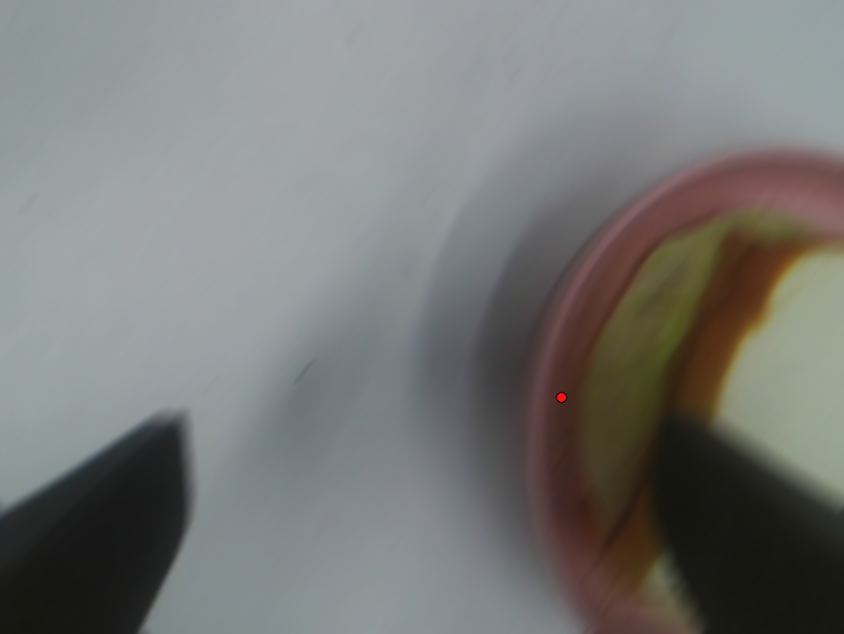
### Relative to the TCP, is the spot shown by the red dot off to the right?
yes

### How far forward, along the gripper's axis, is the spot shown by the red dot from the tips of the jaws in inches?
4.4 in along the approach axis.

